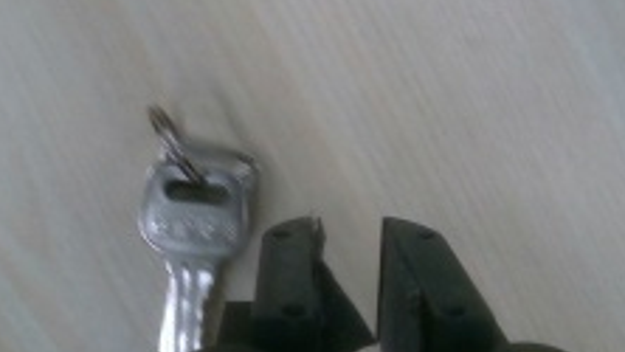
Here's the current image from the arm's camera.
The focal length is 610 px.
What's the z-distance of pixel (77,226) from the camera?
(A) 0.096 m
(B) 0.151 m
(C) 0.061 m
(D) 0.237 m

B

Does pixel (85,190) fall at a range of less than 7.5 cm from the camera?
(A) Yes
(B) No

B

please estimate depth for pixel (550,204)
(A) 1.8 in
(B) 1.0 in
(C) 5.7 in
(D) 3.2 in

C

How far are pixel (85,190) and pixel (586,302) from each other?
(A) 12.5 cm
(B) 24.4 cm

A

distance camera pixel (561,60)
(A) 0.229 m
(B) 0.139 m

B

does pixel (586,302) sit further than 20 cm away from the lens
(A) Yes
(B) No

B

